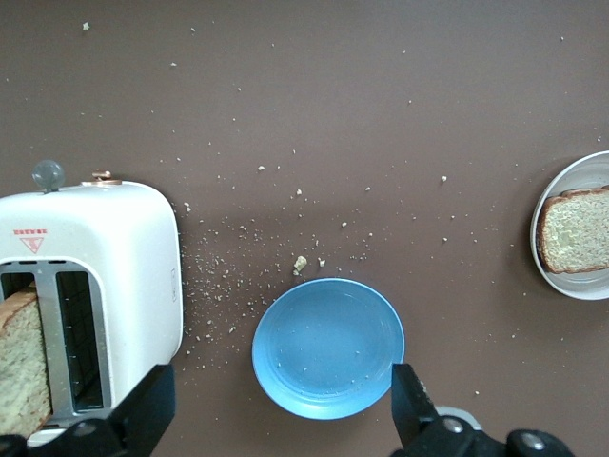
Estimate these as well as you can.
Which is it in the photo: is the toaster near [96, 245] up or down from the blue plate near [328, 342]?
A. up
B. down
A

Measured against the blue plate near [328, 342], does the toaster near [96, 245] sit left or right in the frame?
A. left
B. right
A

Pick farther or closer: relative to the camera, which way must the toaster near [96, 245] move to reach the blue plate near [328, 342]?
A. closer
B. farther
B

